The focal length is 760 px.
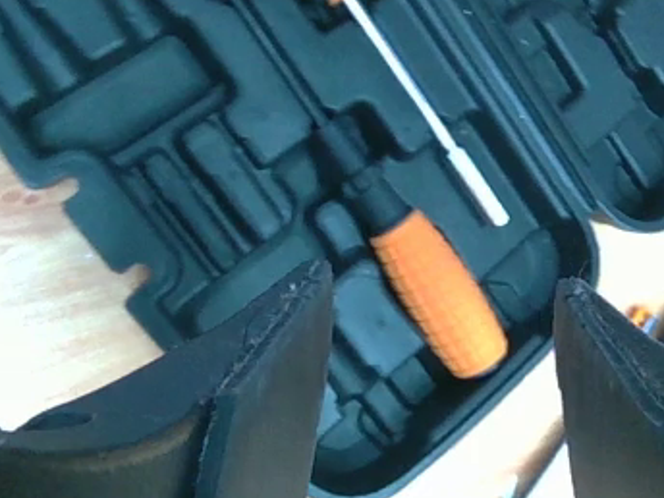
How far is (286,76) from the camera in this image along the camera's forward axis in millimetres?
255

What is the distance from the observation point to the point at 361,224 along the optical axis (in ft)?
0.876

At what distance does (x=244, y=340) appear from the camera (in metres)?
0.106

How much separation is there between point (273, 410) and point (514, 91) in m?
0.202

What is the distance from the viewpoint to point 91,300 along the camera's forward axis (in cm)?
26.2

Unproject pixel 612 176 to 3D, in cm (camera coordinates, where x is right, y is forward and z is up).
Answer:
(12.2, 31.3, 3.1)

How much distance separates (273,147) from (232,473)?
0.175 meters

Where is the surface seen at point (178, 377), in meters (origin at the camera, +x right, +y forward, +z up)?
(-0.018, 0.094, -0.015)

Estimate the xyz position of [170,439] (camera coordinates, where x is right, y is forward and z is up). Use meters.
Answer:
(-0.014, 0.070, -0.017)

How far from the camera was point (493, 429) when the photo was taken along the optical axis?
11.95 inches

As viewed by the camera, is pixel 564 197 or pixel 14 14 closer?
pixel 14 14

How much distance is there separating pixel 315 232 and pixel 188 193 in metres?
0.047

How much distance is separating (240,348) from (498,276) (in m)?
0.206

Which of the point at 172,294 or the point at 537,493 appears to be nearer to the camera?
the point at 172,294

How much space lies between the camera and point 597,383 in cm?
10.1

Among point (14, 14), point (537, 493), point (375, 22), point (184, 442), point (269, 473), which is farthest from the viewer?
point (537, 493)

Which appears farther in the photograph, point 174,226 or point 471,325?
point 471,325

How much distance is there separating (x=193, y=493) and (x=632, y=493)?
4.8 centimetres

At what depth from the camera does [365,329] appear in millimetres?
261

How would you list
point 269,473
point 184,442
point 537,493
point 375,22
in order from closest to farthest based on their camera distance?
point 184,442 < point 269,473 < point 375,22 < point 537,493

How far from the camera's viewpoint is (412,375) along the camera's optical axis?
28.3 cm

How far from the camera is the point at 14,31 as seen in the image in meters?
0.232

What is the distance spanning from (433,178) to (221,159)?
0.079 metres
